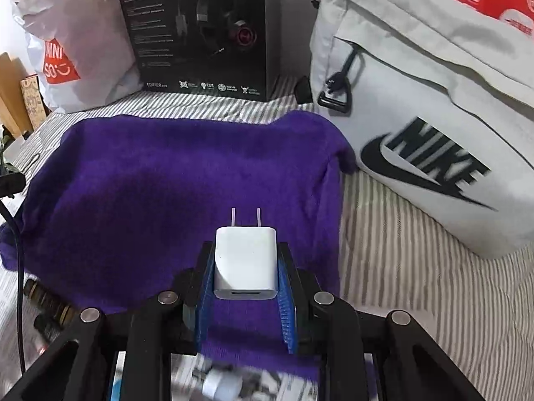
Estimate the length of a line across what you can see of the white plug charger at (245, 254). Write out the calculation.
Physical size ≈ 3.2 cm
Edge pixels: (245, 300), (246, 226)
Size in pixels = √((246 - 245)² + (300 - 226)²) = 74 px
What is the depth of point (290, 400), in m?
0.133
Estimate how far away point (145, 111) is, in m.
0.359
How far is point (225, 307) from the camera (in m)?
0.178
